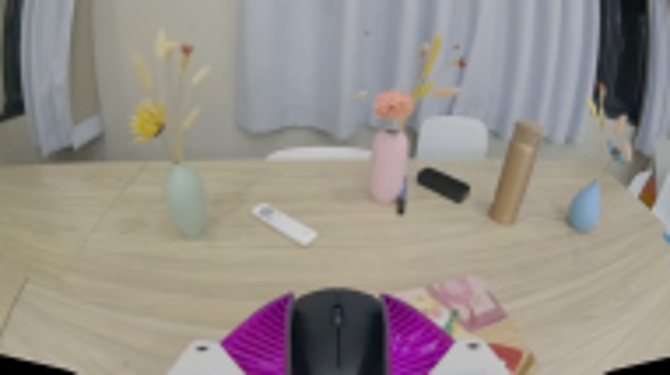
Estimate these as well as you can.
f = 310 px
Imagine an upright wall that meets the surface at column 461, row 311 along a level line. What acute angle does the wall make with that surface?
~90 degrees

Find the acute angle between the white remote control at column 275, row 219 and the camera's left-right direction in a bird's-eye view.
~39 degrees

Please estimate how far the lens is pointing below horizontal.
~30 degrees

